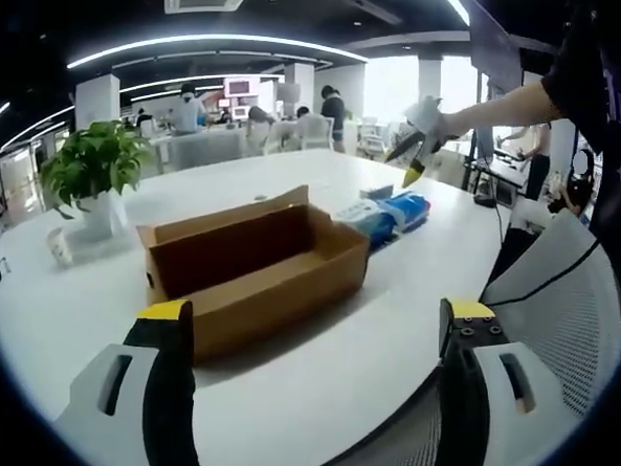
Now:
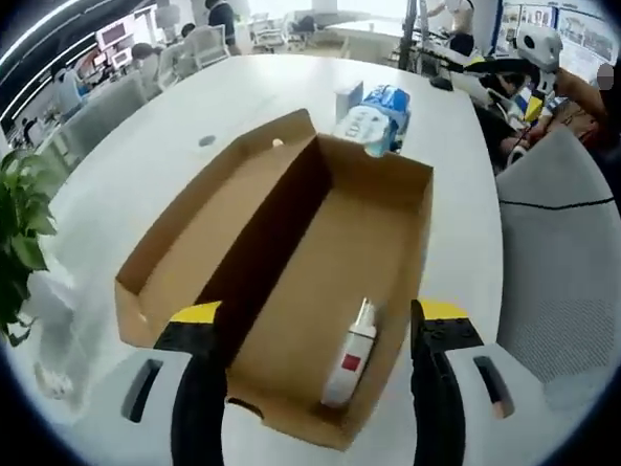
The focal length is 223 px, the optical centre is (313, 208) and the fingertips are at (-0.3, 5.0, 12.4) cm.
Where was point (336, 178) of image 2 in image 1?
[317, 242]
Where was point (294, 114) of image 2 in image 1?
[301, 187]
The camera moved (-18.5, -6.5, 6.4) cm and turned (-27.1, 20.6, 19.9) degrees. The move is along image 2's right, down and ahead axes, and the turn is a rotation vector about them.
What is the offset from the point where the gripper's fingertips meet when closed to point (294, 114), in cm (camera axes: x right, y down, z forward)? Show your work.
Same point in image 1: (301, 187)
Lens distortion: small
Corrected for the turn = (301, 187) rotated by (27.1, -20.6, -19.9) degrees = (174, 82)
Shift in x = 174 − 294 = -120 px
Pixels from centre = 174 − 313 = -139 px
Depth = (focal length × move right − pixels from centre × move ahead) ÷ shift = (223 × (-18.5) − (-139) × 6.4) ÷ (-120) = (-4125.5 − (-889.6)) ÷ (-120) = -3235.9 ÷ (-120) = 27.0 cm
Right of the camera ≈ -2.4 cm
Down from the camera ≈ -12.1 cm
From the fingertips = (right, down, depth) − fingertips = (-2.4, -12.1, 27.0) − (-0.3, 5.0, 12.4) = (-2.1, -17.1, 14.6) cm
Would closing now pinch that exact spot? no
